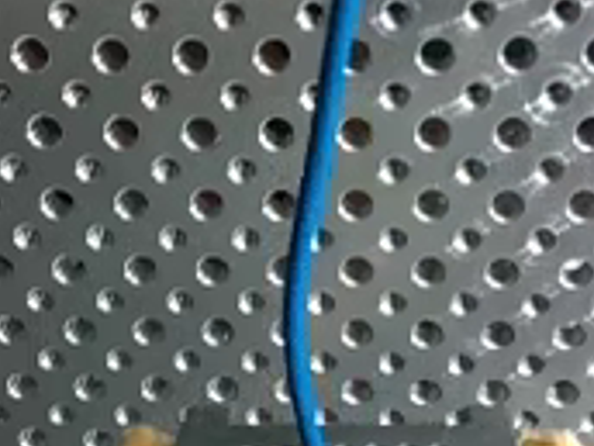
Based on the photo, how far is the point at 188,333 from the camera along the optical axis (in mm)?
296

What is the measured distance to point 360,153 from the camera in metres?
0.269

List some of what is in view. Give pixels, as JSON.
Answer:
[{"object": "cable", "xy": [326, 188]}]

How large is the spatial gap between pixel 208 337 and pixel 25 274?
0.053 meters

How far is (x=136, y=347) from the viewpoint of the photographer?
299 mm

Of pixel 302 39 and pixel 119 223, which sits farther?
pixel 119 223

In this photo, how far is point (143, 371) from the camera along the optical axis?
30.2cm

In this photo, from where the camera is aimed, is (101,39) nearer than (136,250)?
Yes

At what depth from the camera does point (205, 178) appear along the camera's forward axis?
0.275 metres

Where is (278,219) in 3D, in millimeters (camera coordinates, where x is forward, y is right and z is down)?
(278, -5, -1)

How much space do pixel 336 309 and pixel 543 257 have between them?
0.058 metres

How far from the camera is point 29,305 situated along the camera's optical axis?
295 mm

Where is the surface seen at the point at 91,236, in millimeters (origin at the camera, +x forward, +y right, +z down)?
(286, -56, 4)

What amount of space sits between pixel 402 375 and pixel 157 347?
0.234 ft

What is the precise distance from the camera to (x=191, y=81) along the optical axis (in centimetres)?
26.4

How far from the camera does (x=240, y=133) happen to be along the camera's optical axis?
0.882ft
